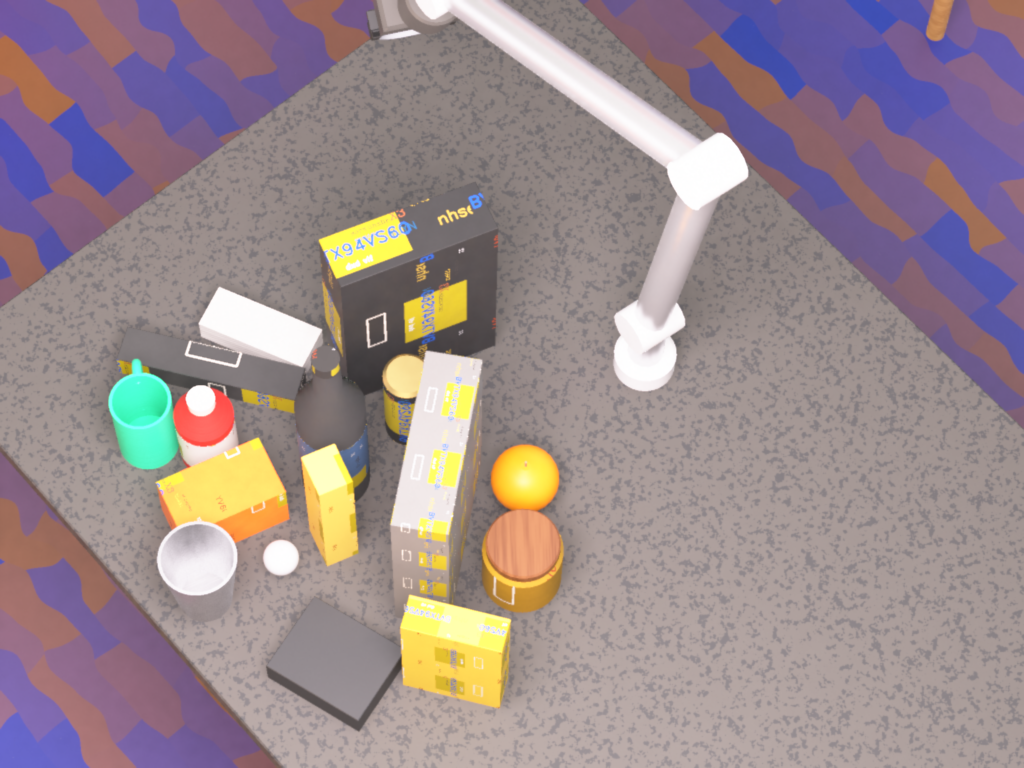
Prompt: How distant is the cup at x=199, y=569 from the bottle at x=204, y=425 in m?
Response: 0.16 m

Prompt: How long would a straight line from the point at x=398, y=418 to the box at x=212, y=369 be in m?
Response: 0.23 m

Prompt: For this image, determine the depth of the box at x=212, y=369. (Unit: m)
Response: 3.30 m

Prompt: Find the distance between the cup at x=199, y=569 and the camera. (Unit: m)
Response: 3.22 m

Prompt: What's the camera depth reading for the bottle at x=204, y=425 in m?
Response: 3.19 m

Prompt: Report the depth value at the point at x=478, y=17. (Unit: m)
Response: 3.06 m

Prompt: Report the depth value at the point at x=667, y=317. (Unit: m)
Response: 3.19 m

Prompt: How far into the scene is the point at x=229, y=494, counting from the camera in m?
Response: 3.19 m

